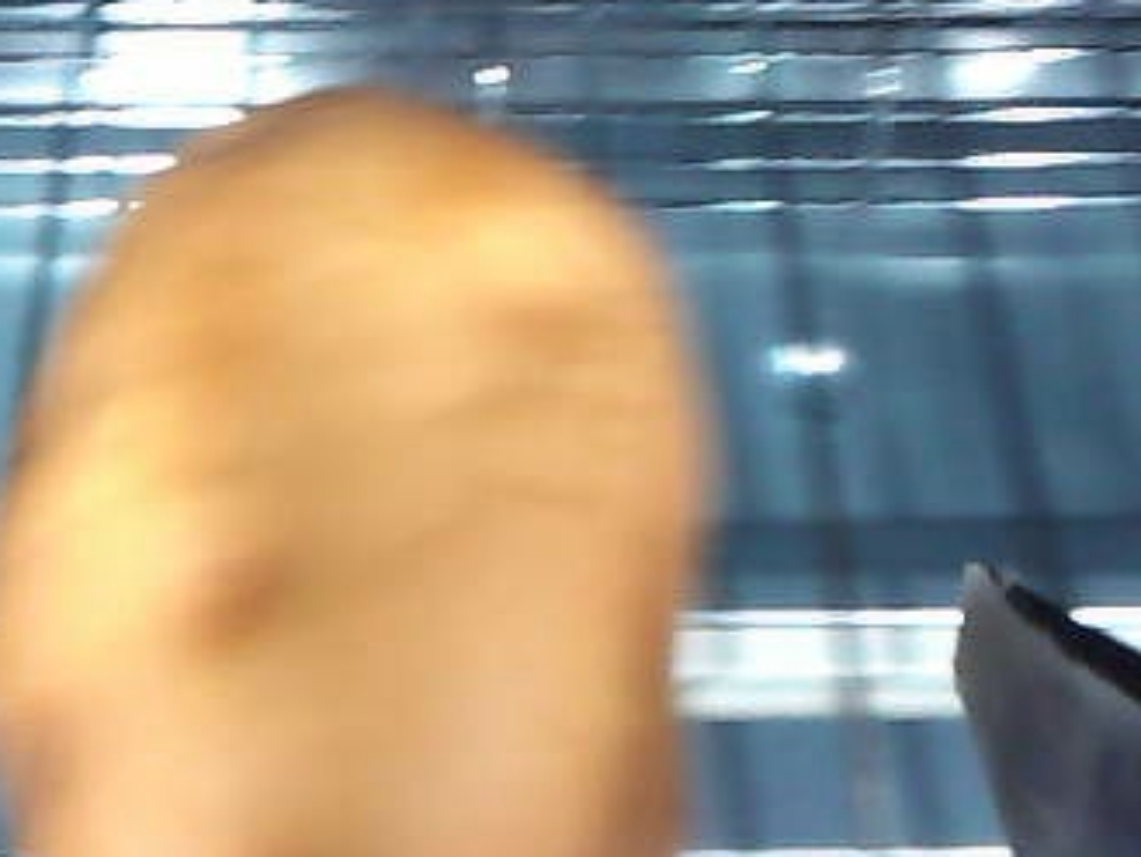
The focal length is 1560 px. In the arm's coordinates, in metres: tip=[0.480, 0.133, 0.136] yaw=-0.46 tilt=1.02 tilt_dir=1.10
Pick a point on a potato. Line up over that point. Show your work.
Potato: at (358, 588)
Spot straight below the gripper: (449, 618)
Error right in the picture ≈ -0.008 m
Error up in the picture ≈ 0.003 m
Picture right, in the arm's axes = (cos(yaw), sin(yaw)) = (cos(-0.46), sin(-0.46)) = (0.896, -0.444)
Picture up, in the arm's axes = (-sin(yaw), cos(yaw)) = (0.444, 0.896)
Move = error right * picture right + error up * picture up = -0.008 * (0.896, -0.444) + 0.003 * (0.444, 0.896) = (-0.006, 0.006) m
New position = tip + move = (0.480, 0.133) + (-0.006, 0.006) = (0.474, 0.139) m
Distance to move = sqrt((-0.006)^2 + 0.006^2) = 0.008 m
Lined up before the move (within 0.02 m)? 0.008 < 0.02, so yes
